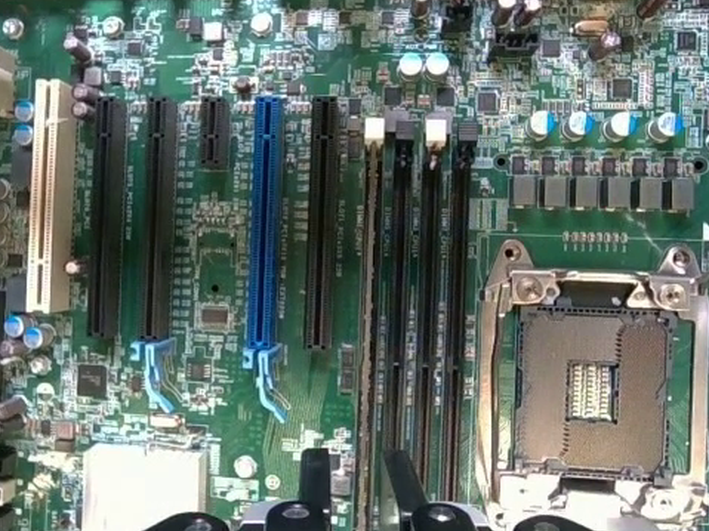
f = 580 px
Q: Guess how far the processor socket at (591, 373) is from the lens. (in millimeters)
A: 210 millimeters
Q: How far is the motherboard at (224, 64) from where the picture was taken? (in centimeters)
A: 21.5 centimeters
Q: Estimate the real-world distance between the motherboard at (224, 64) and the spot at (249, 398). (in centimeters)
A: 12.6 centimeters
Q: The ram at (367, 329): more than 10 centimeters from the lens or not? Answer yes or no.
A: Yes
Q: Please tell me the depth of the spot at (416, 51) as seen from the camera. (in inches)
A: 8.4 inches
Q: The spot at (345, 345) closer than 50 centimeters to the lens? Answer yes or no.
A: Yes
